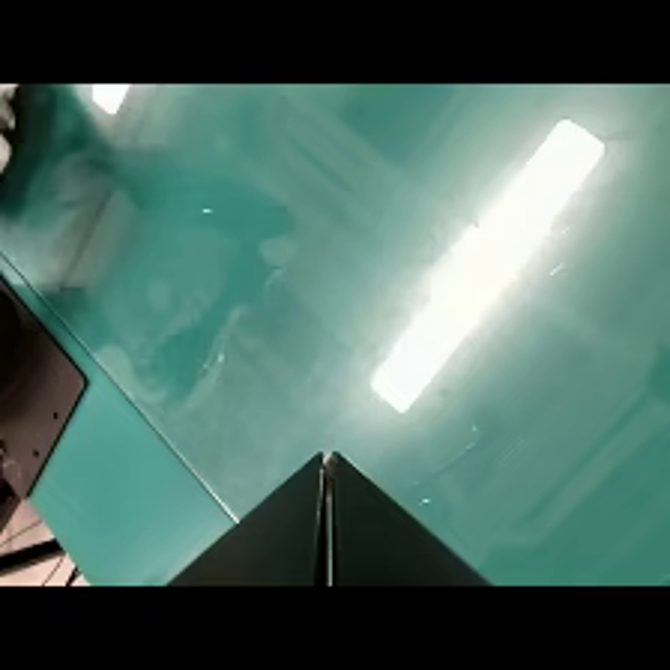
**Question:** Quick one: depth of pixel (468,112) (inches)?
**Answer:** around 16.6 in

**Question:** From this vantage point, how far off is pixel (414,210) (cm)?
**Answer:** around 44.6 cm

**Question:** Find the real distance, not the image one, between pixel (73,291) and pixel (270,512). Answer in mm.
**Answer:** around 542 mm

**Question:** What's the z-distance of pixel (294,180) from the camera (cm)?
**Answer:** around 49.1 cm

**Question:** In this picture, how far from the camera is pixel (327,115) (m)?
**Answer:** around 0.471 m

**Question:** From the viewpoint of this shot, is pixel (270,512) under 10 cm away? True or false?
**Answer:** false

